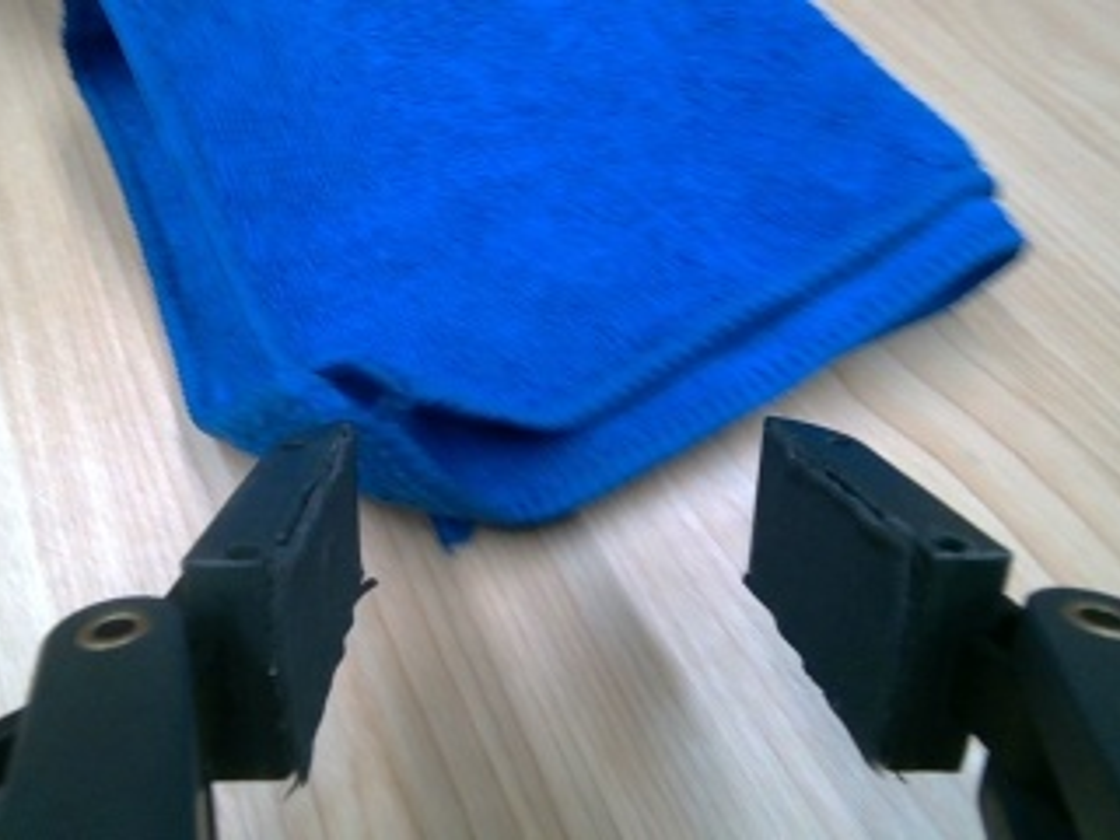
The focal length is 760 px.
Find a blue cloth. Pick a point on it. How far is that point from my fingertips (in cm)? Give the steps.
Where the fingertips would meet: pixel (555, 464), depth ≈ 11.2 cm
Blue cloth: pixel (530, 222), depth ≈ 14.8 cm
Forward = object depth - fingertip depth = 14.8 - 11.2 = 3.6 cm
Right of the fingertips ≈ -0.2 cm
Down from the fingertips ≈ -4.5 cm
Straight-line distance = √(forward² + right² + down²) = √(3.6² + (-0.2)² + (-4.5)²) = 5.8 cm
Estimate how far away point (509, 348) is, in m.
0.136
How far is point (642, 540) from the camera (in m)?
0.132
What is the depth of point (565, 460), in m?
0.131
